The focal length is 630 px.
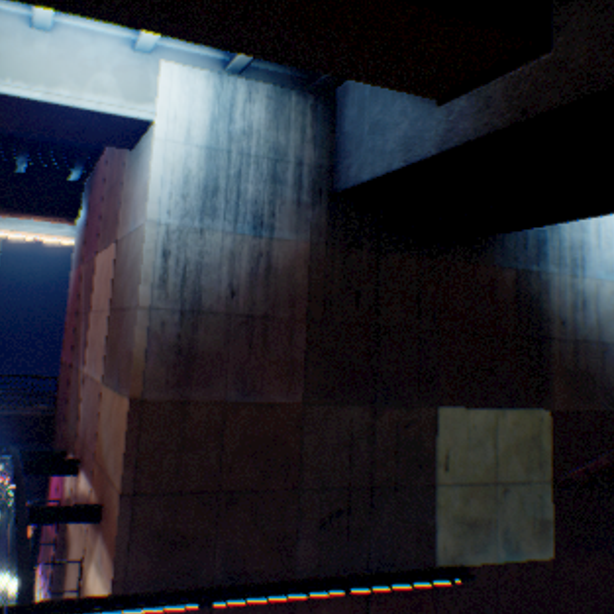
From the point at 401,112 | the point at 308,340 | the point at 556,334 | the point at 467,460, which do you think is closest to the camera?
the point at 401,112

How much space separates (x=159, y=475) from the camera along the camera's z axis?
423 inches

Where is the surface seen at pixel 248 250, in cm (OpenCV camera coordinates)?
(-113, -111, 1152)

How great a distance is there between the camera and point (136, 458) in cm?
1057

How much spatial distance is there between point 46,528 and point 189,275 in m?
13.1

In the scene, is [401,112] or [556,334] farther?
[556,334]

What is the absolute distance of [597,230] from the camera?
51.2 ft

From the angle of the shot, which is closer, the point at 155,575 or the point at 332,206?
the point at 155,575

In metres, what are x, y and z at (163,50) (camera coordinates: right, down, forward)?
(-2.66, -4.77, 10.86)

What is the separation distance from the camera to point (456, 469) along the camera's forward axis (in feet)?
44.2

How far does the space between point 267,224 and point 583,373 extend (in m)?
8.30

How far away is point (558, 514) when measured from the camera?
1464cm

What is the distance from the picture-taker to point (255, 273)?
1158 cm

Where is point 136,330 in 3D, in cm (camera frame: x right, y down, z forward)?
(-294, 35, 1058)

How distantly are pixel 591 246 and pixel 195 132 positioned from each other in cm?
992

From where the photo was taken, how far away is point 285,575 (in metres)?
11.7

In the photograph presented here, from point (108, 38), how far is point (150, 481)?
25.2 feet

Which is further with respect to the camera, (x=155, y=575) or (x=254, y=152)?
(x=254, y=152)

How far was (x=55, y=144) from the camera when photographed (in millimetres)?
17296

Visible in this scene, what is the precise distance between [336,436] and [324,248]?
3535 mm

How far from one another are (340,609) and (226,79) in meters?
9.90

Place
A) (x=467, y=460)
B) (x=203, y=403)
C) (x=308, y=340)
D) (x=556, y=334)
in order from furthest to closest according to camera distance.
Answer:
1. (x=556, y=334)
2. (x=467, y=460)
3. (x=308, y=340)
4. (x=203, y=403)

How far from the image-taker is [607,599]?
49.8 feet
